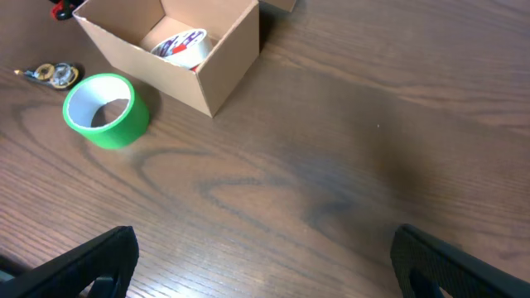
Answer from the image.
Q: Find the left/right offset of the box @ column 126, row 25 relative to the tips of the gripper. Answer in inches. Tell me briefly.
A: Best guess: 8.1 inches to the left.
Q: Find the left/right offset of the green tape roll @ column 103, row 88 relative to the tips of the gripper. Answer in inches. Tell me briefly.
A: Best guess: 8.6 inches to the left.
Q: Please tell me the depth of the green tape roll @ column 103, row 88 as seen from the camera. Answer in inches. Tell me briefly.
A: Approximately 14.4 inches.
Q: How far is it, along the gripper's heading, from the fingertips to the box @ column 126, row 25? Answer in inches. Tell me briefly.
A: Approx. 14.4 inches.
Q: camera image wise should i go up or down to be aiming at the box @ column 126, row 25
Tell me briefly.
A: The answer is up.
